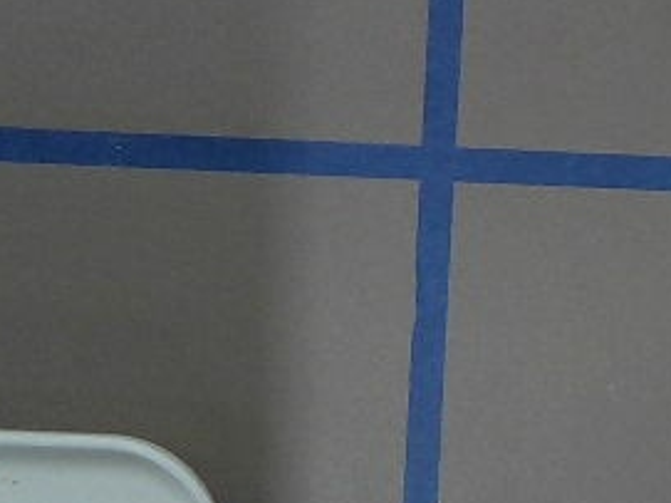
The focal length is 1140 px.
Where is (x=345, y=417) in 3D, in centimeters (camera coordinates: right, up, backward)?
(0.3, -4.9, -34.4)

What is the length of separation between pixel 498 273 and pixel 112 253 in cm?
11.4

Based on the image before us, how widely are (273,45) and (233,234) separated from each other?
0.185ft

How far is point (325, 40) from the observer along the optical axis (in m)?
0.329

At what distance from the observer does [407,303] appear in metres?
0.338

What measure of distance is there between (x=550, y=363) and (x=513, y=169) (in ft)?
0.190

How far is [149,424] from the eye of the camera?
1.143 ft

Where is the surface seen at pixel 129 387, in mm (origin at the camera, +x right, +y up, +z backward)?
(-60, -40, -347)

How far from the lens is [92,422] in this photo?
0.350 metres

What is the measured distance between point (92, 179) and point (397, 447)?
11.9cm

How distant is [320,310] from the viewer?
34.0 centimetres

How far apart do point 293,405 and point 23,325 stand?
0.083 metres

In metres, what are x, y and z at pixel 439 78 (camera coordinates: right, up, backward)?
(0.030, 0.050, -0.329)

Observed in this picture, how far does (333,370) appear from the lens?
13.48 inches

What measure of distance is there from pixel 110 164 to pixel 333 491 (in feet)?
0.383

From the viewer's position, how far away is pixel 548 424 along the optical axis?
340 mm

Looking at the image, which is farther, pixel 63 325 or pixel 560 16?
pixel 63 325

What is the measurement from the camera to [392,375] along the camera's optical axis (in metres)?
0.341

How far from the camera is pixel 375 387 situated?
0.342 meters
